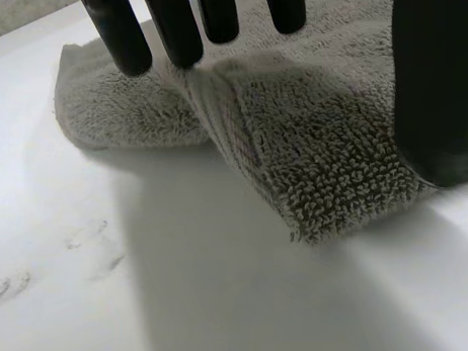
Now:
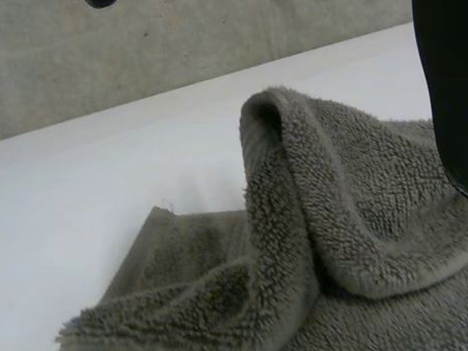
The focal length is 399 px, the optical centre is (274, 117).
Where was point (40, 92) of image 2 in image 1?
out of view
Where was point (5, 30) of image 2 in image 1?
out of view
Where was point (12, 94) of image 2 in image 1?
out of view
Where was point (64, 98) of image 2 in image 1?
out of view
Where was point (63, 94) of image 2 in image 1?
out of view
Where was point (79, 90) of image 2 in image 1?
out of view
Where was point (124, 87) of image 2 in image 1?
[32, 1]
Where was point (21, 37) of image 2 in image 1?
out of view
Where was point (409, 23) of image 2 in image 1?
out of view
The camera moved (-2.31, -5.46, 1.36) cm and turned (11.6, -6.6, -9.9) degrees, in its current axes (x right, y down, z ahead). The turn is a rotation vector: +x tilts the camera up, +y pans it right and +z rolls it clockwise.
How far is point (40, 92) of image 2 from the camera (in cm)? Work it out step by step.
Same point in image 1: out of view, so can't triangulate
Estimated depth ≈ 61.5 cm
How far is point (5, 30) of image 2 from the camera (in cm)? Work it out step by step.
Same point in image 1: out of view, so can't triangulate
Estimated depth ≈ 57.7 cm
